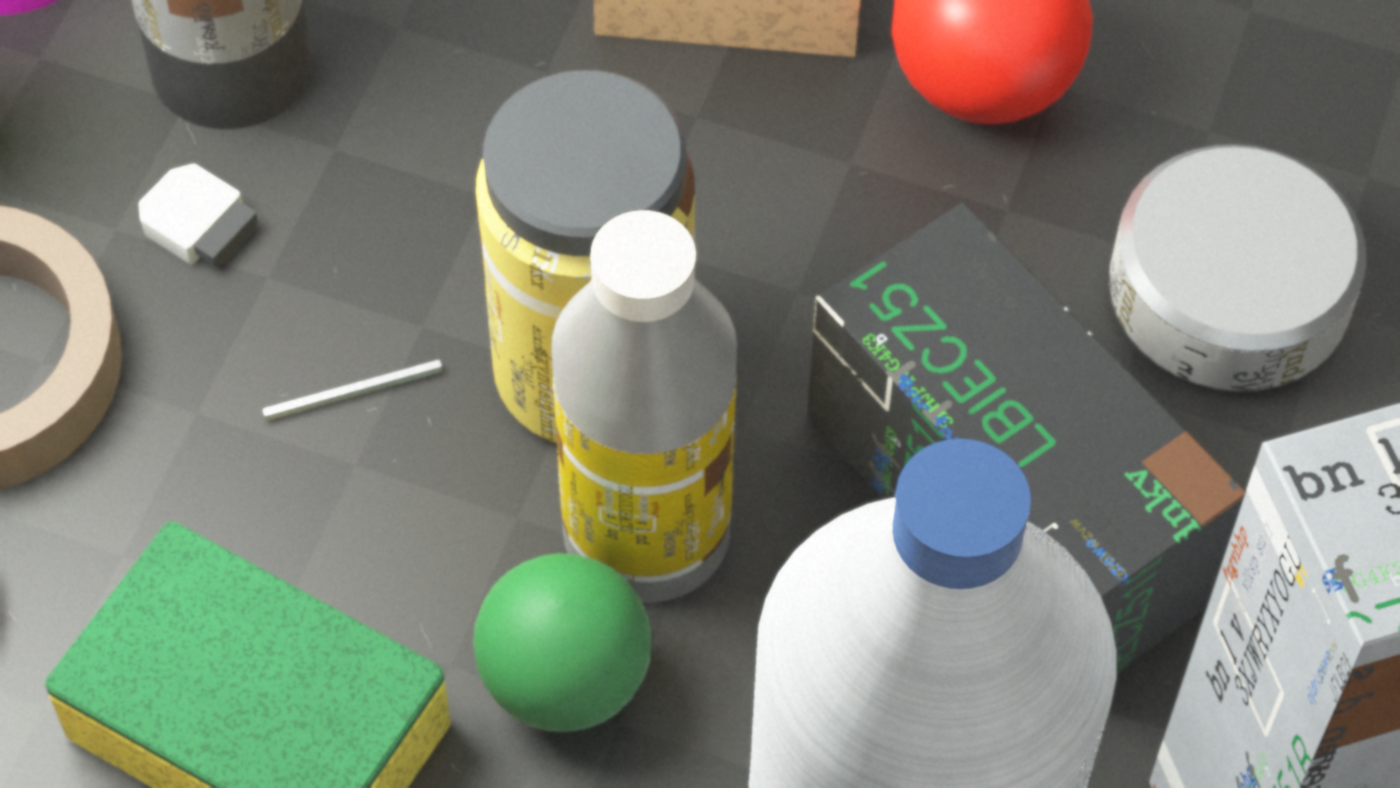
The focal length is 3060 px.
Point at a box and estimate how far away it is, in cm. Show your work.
Position in the image: (1033, 399)
Endpoints: (850, 275), (1187, 621)
Apparent size = sqrt((1187 - 850)**2 + (621 - 275)**2) = 483 px
Physical size ~ 15.9 cm
Depth = focal length * physical size / apparent size = 3060 * 15.9 / 483 = 100.7 cm
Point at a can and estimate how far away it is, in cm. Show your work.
Position in the image: (1237, 267)
Endpoints: (1117, 238), (1356, 298)
Apparent size = sqrt((1356 - 1117)**2 + (298 - 238)**2) = 246 px
Physical size ~ 8.3 cm
Depth = focal length * physical size / apparent size = 3060 * 8.3 / 246 = 103.2 cm
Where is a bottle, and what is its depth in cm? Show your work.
Position in the image: (646, 411)
Endpoints: (555, 407), (734, 407)
Apparent size = 734 - 555 = 179 px
Physical size ~ 5.5 cm
Depth = focal length * physical size / apparent size = 3060 * 5.5 / 179 = 94.0 cm
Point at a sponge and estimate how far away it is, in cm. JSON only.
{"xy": [242, 681], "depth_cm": 95.7}
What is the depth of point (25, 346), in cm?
106.6
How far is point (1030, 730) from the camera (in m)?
0.721
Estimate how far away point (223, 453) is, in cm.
104.5
